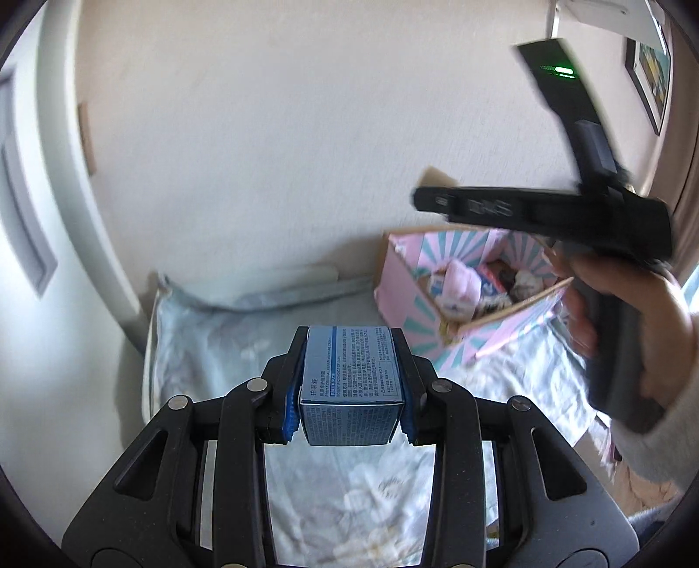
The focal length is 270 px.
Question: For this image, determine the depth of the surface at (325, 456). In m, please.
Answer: roughly 0.247 meters

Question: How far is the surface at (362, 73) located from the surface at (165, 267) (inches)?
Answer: roughly 14.0 inches

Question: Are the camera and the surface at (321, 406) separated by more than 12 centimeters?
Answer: no

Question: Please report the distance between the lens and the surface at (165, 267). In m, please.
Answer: roughly 0.313 meters

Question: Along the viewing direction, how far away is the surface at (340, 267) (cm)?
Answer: roughly 42.4 centimeters

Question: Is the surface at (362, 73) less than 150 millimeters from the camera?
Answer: no

